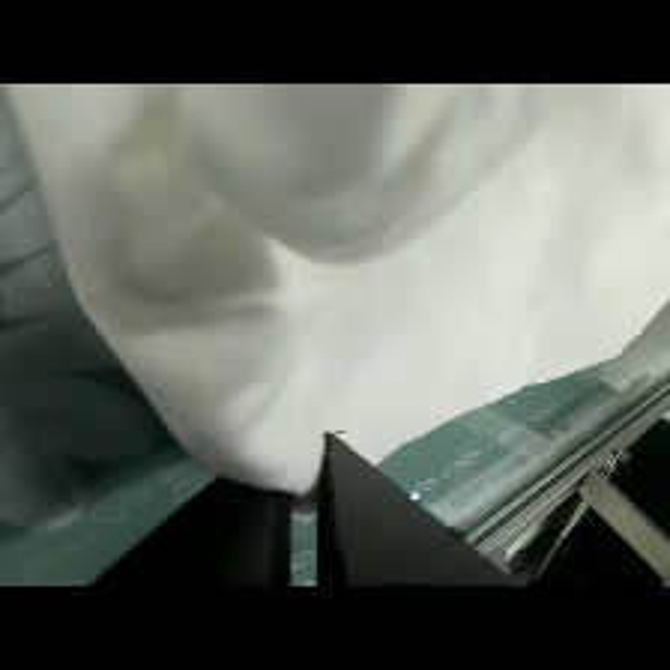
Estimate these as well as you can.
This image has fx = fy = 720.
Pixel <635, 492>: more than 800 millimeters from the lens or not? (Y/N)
N.
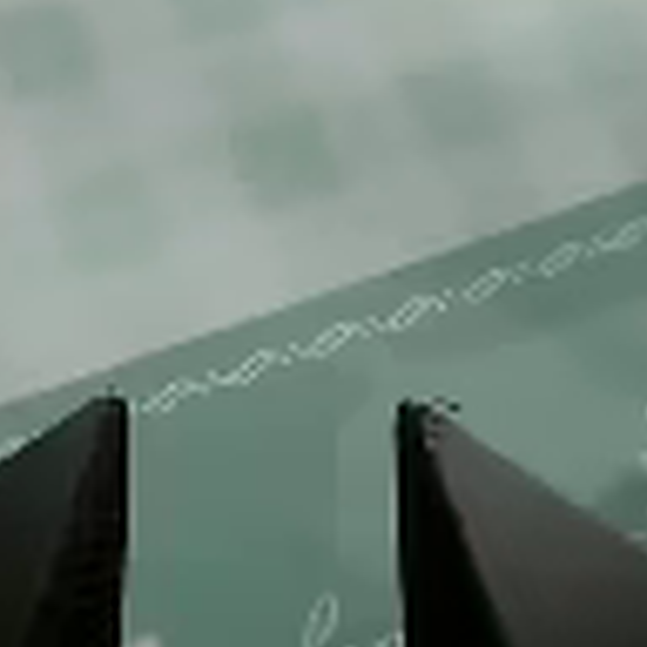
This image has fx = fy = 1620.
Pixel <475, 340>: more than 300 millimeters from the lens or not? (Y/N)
Y.
